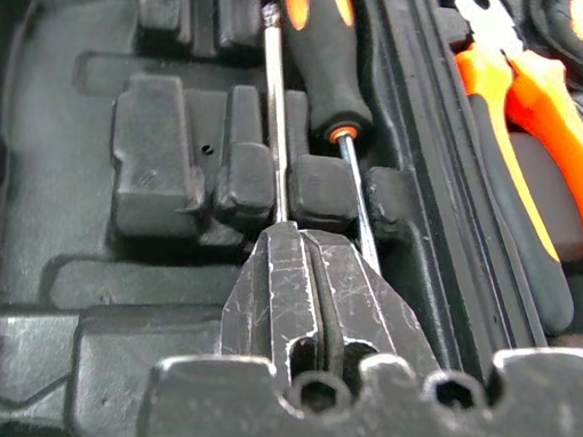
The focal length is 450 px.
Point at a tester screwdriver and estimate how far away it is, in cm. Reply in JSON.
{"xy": [317, 12], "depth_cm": 15.1}
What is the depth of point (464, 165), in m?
0.131
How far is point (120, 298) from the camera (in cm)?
11.6
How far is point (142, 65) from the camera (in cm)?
15.1
